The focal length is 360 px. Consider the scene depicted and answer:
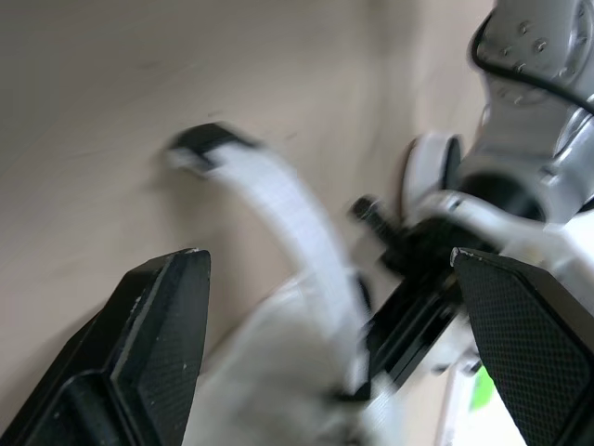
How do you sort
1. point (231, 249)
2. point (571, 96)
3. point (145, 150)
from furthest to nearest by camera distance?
point (571, 96) → point (231, 249) → point (145, 150)

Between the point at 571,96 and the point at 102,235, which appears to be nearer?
the point at 102,235

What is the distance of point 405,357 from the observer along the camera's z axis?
15.6 cm

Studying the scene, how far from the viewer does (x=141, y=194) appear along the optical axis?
0.101 metres

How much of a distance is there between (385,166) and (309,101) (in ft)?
0.330

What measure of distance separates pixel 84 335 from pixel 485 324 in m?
0.086

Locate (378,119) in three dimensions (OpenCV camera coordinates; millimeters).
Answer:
(49, -64, 220)

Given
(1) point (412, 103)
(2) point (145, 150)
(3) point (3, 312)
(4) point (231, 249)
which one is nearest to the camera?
(3) point (3, 312)

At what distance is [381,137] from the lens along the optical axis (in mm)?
229

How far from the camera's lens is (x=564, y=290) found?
0.072 meters

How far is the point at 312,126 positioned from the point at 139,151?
0.087 meters

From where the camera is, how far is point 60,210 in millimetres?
84

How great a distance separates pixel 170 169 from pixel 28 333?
5.4 cm

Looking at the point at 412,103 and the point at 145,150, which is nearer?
the point at 145,150

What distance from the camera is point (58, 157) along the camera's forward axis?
0.268 ft

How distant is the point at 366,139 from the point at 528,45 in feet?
0.295

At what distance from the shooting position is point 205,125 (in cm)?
11.2

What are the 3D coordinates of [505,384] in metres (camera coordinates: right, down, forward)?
(0.046, 0.035, 0.079)

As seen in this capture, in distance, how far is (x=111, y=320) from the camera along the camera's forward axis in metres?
0.061

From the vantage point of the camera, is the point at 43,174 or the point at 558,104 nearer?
the point at 43,174

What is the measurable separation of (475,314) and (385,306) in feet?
0.250

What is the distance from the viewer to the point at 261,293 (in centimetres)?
14.9

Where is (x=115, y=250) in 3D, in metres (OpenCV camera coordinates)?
(-0.049, 0.007, 0.097)
